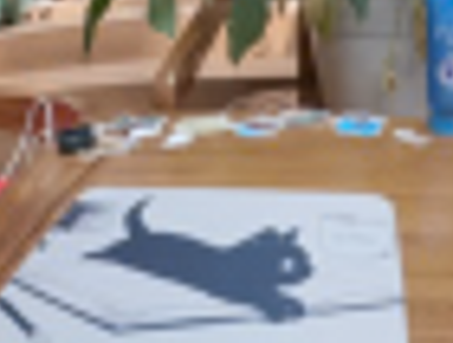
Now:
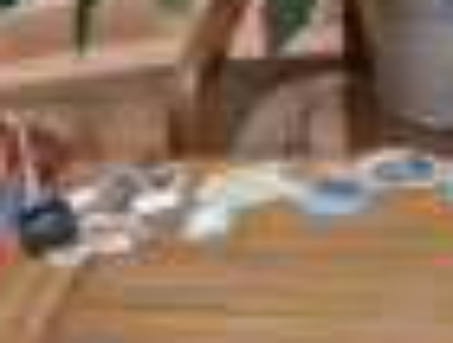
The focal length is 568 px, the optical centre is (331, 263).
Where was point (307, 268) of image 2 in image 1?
[234, 158]
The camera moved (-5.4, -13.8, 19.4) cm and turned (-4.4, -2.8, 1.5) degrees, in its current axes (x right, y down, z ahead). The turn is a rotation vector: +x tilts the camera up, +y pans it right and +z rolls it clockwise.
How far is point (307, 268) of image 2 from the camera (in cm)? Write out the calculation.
Match in image 1: (234, 158)
Lens distortion: small
With the camera's turn undone = (234, 158) rotated by (4.4, 2.8, -1.5) degrees = (258, 115)
Shift in y = 115 - 268 = -153 px
Pixels from centre = 115 - 263 = -148 px
Depth = (focal length * move down - pixels from centre * move ahead) / shift = (568 * (-13.8) - (-148) * 19.4) / (-153) = (-7838.4 - (-2871.2)) / (-153) = -4967.2 / (-153) = 32.5 cm
